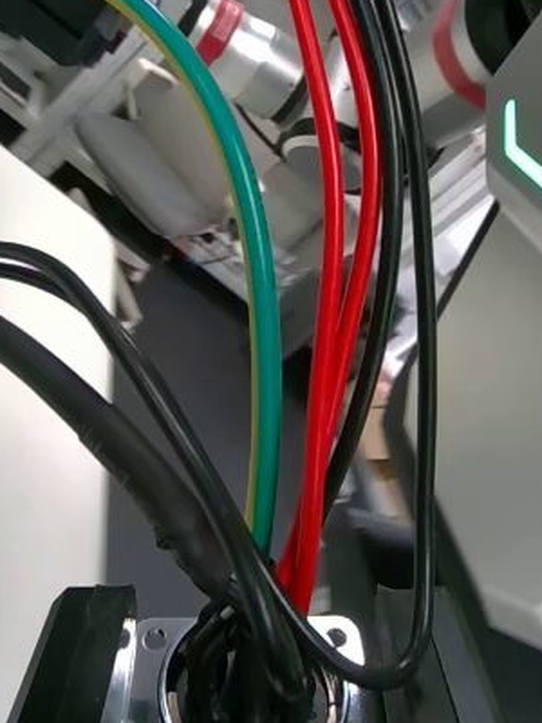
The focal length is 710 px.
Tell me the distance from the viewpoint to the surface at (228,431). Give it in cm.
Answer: 240.9
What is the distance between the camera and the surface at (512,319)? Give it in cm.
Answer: 24.9
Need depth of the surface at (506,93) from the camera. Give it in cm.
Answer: 26.5
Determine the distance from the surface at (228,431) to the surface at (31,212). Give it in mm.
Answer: 1556
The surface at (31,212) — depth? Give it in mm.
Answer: 922
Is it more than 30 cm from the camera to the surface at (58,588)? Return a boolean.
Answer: True
